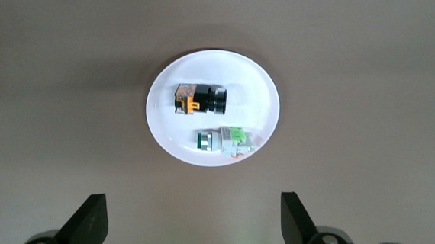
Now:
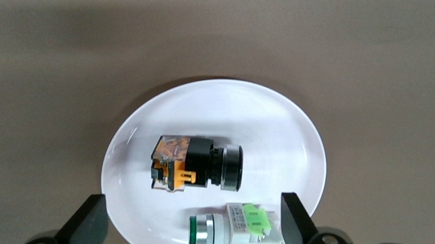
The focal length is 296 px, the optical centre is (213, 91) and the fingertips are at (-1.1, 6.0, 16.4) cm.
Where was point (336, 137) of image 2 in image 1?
[286, 86]
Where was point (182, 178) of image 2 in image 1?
[192, 106]
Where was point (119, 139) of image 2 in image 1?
[155, 85]
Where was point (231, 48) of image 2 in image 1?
[221, 31]
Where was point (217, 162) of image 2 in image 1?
[212, 98]
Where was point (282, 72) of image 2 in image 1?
[252, 45]
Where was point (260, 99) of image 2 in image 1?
[239, 62]
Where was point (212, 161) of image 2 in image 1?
[209, 97]
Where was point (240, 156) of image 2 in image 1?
[224, 94]
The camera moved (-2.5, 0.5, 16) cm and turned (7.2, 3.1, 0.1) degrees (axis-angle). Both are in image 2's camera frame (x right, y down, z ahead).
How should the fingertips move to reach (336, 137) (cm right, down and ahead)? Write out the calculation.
In image 1: (286, 86)
Lens distortion: small
With the camera's turn undone = (286, 86) rotated by (-7.2, -3.1, -0.1) degrees = (270, 123)
Shift in x = 270 - 336 = -66 px
Pixels from centre = 270 - 213 = 57 px
Depth = (focal length × move right - pixels from centre × move ahead) / shift = (296 × (-2.5) - 57 × 16) / (-66) = (-740 - 912) / (-66) = -1652 / (-66) = 25.0 cm
Right of the camera = (x - centre x) × depth / focal length = (336 - 213) × 25.0 / 296 = 10.4 cm
Down from the camera = (y - centre y) × depth / focal length = (137 - 91) × 25.0 / 296 = 3.9 cm
From the fingertips = (right, down, depth) - fingertips = (10.4, 3.9, 25.0) - (-1.1, 6.0, 16.4) = (11.5, -2.1, 8.6) cm
Would the fingertips close on that exact spot? no
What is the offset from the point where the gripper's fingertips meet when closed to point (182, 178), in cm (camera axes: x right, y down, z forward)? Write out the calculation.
In image 1: (192, 106)
Lens distortion: small
With the camera's turn undone = (192, 106) rotated by (-7.2, -3.1, -0.1) degrees = (175, 144)
Shift in y = 144 - 178 = -34 px
Pixels from centre = 144 - 91 = 53 px
Depth = (focal length × move down - pixels from centre × move ahead) / shift = (296 × 0.5 - 53 × 16) / (-34) = (148 - 848) / (-34) = -700 / (-34) = 20.6 cm
Right of the camera = (x - centre x) × depth / focal length = (182 - 213) × 20.6 / 296 = -2.2 cm
Down from the camera = (y - centre y) × depth / focal length = (178 - 91) × 20.6 / 296 = 6.1 cm
From the fingertips = (right, down, depth) - fingertips = (-2.2, 6.1, 20.6) - (-1.1, 6.0, 16.4) = (-1.1, 0.1, 4.2) cm
Would the fingertips close on that exact spot? no
